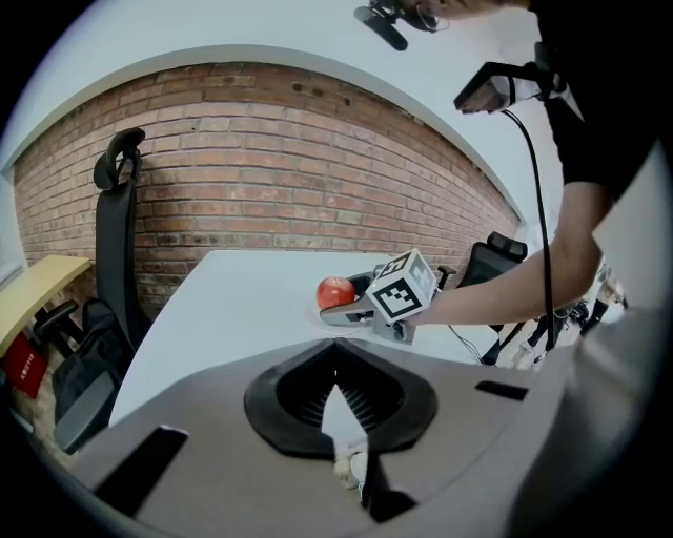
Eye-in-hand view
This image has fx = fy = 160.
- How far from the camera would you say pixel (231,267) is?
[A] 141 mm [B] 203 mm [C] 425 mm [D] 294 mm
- C
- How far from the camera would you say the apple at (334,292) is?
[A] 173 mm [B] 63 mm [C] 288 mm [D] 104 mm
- C
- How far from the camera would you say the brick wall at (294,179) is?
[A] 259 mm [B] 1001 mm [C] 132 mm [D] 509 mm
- D
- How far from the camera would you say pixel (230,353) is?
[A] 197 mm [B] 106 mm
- A
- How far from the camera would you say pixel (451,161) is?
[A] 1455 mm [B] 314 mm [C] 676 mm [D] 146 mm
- C
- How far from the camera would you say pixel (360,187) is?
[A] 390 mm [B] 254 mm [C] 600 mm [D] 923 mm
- C
